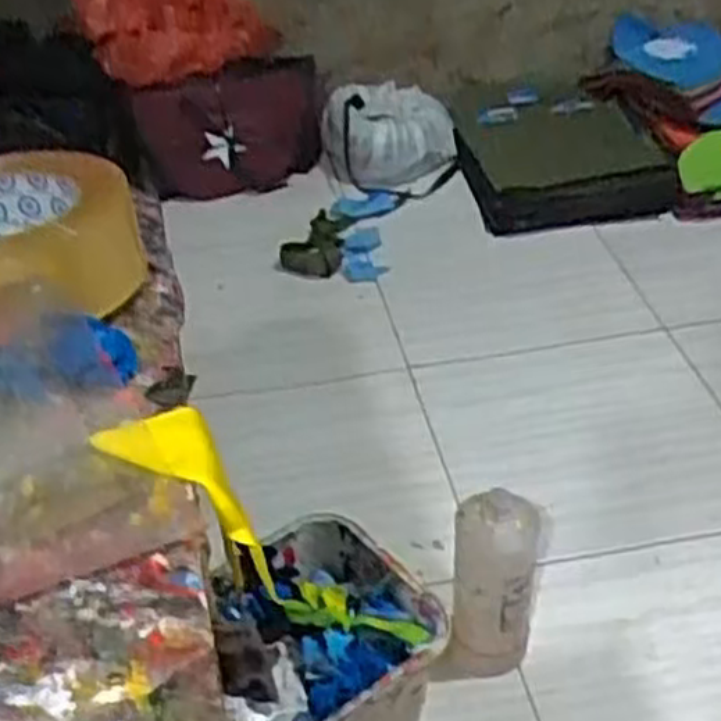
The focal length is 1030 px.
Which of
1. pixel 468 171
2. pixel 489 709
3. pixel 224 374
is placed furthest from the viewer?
pixel 468 171

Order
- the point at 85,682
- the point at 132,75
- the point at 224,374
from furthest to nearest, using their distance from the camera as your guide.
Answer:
the point at 132,75 → the point at 224,374 → the point at 85,682

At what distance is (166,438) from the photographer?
17.92 inches

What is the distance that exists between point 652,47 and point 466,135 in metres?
0.455

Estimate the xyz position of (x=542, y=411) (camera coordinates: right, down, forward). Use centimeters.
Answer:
(26.3, 7.5, 149.6)

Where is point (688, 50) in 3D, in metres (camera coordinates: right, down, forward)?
(0.703, -0.664, 2.246)

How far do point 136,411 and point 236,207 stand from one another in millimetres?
1436

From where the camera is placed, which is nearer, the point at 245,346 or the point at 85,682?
the point at 85,682

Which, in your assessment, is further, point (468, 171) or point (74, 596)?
point (468, 171)

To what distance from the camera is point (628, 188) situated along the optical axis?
1921 millimetres

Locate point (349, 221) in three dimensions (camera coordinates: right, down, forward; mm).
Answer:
(-20, -248, 1849)

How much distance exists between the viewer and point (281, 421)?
4.703 feet

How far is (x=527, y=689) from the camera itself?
112.7cm

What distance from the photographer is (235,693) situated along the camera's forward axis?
81.8 cm

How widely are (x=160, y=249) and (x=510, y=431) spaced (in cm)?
94.6

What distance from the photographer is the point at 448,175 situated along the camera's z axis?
6.622 ft

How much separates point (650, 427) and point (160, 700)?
120.6 cm

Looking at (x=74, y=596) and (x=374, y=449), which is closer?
(x=74, y=596)

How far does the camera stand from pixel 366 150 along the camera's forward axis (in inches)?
75.31

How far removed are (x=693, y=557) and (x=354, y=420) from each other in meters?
0.486

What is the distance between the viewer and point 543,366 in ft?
5.169

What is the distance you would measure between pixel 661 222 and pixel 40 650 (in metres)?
1.691

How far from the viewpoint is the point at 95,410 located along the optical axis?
478 millimetres
